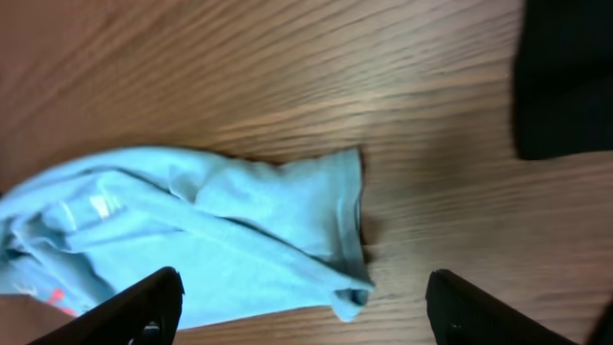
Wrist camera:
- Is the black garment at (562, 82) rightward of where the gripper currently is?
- yes
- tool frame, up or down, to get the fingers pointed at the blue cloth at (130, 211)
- down
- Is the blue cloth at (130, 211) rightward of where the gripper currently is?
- no
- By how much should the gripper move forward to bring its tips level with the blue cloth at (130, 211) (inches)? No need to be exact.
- about 7 inches
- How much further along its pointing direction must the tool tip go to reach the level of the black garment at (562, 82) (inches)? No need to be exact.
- about 4 inches
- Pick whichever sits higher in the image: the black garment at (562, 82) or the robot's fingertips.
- the black garment at (562, 82)
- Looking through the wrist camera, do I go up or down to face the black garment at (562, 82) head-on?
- up
